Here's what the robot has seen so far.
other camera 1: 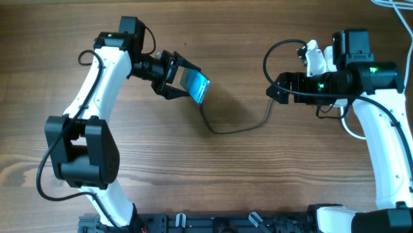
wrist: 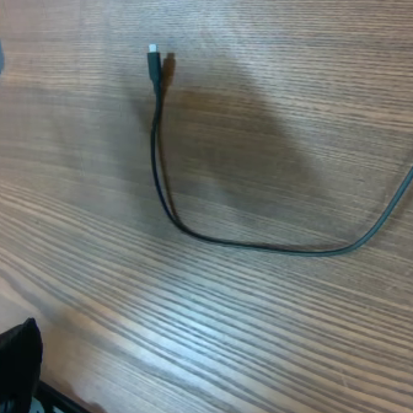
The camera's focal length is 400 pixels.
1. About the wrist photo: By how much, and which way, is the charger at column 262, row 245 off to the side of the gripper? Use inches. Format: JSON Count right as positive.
{"right_in": 1}
